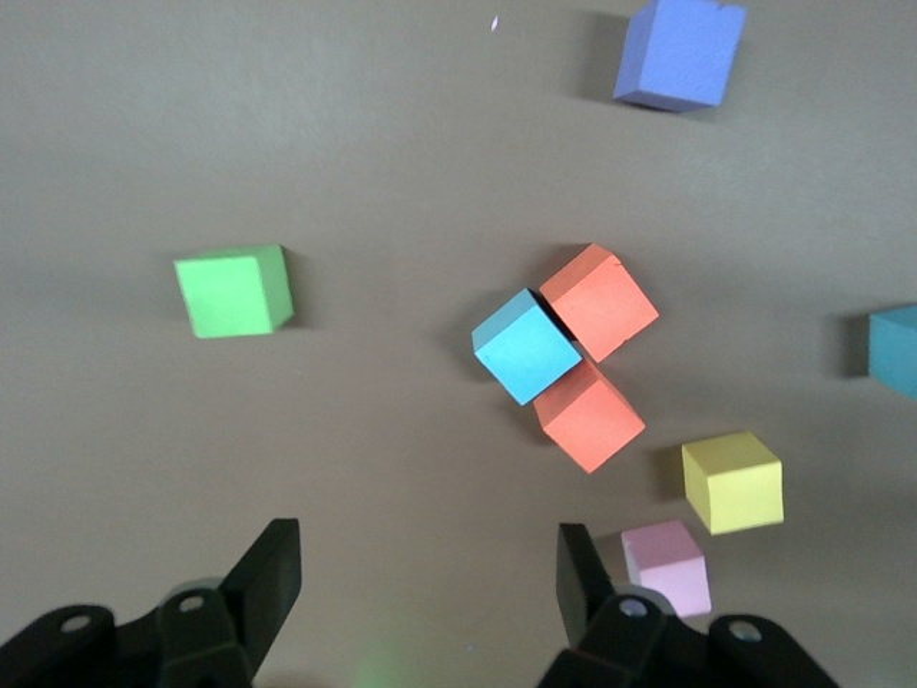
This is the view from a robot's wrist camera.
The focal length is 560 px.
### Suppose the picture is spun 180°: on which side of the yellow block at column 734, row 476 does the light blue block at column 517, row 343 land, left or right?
Right.

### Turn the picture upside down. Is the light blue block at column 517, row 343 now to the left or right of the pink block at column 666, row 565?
Right.

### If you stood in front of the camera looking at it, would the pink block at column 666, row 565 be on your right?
No.

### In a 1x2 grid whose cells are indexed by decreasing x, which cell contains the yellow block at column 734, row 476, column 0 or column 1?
Column 0.

